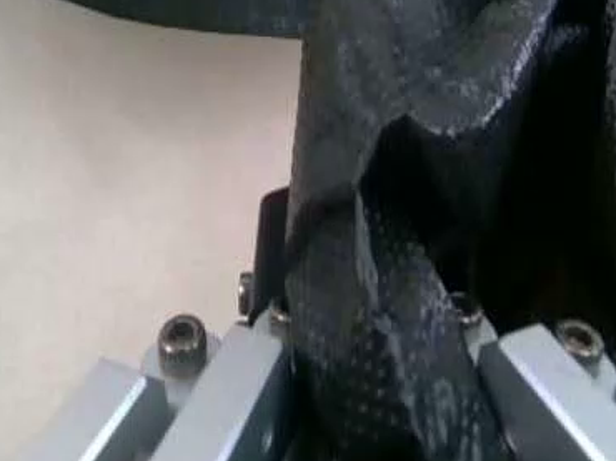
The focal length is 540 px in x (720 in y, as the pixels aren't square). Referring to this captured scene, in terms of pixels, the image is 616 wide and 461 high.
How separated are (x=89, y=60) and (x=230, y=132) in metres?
0.115

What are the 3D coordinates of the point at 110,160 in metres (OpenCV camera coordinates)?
(-0.148, -0.039, 0.400)

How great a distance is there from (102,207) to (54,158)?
4.7 cm

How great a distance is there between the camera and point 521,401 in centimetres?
8.2

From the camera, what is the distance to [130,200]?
420mm

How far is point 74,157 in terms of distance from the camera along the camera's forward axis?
387 mm

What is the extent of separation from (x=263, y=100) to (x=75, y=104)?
14.2 cm

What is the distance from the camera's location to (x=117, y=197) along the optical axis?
16.33 inches

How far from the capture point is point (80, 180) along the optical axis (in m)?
0.396

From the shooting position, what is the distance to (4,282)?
1.330ft

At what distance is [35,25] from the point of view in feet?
1.118

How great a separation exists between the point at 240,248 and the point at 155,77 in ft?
0.470

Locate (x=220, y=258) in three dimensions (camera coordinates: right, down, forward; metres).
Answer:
(-0.076, 0.018, 0.477)

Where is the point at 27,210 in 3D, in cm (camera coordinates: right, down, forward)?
(-20.5, -1.1, 39.0)

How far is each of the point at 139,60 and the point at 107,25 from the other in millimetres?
29

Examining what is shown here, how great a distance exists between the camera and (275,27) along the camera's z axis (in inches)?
13.46

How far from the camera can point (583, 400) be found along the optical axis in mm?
76
